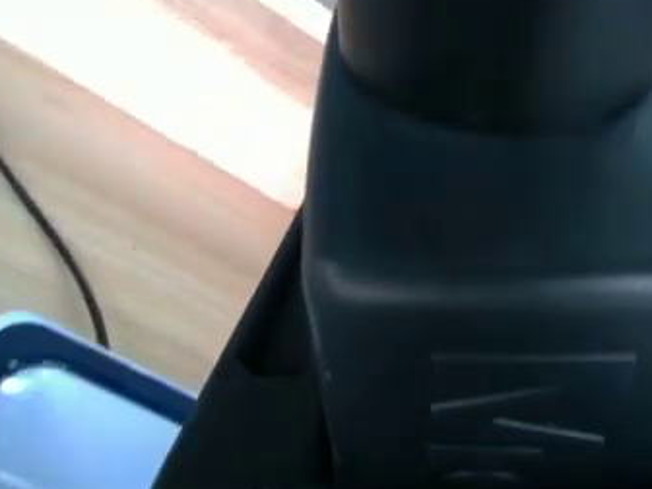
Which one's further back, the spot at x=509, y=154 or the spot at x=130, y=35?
the spot at x=130, y=35
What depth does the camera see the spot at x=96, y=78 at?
about 20.3 inches
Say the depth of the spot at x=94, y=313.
about 13.8 inches
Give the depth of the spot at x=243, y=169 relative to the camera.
about 21.2 inches
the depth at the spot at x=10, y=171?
about 15.8 inches
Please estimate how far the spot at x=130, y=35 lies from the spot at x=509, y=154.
about 19.3 inches
